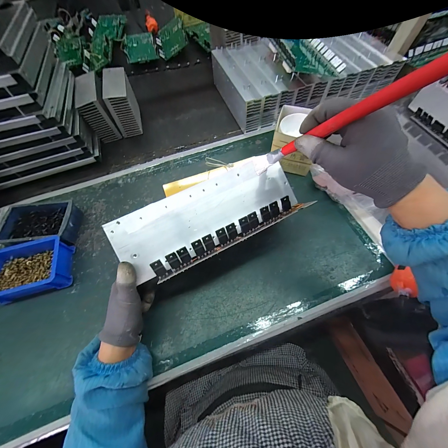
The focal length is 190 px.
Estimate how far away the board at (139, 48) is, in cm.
82.2
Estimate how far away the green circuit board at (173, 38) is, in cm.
83.6
